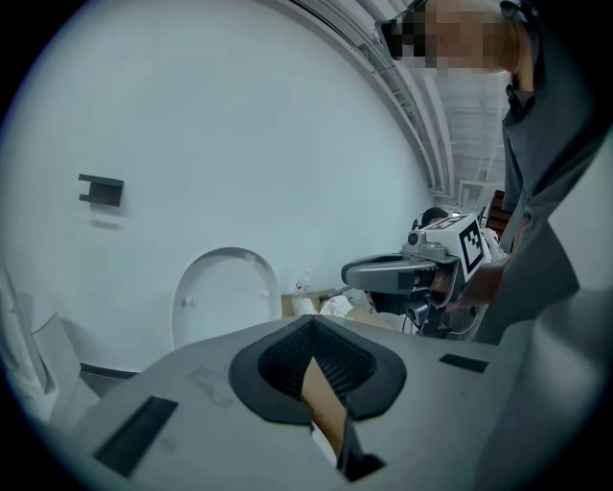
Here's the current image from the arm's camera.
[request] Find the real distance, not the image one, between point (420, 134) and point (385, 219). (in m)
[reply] 1.29
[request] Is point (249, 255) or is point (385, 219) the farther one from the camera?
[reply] point (385, 219)
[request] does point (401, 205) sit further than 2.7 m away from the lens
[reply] Nope.
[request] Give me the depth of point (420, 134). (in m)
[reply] 1.27
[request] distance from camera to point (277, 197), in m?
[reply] 0.67
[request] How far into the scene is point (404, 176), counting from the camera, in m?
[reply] 1.47
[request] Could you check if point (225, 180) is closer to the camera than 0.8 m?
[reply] Yep.
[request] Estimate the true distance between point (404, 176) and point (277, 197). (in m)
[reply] 1.65
